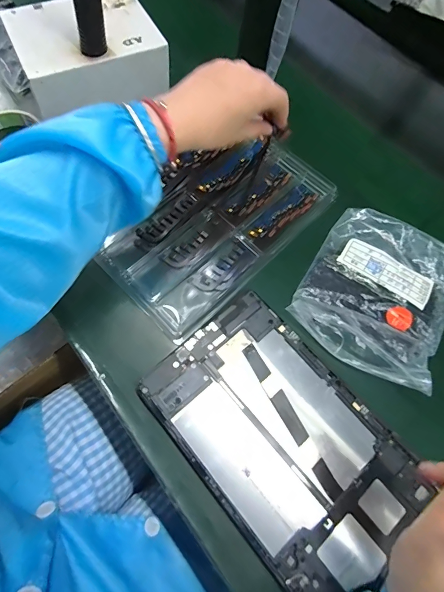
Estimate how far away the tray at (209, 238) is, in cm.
40.3
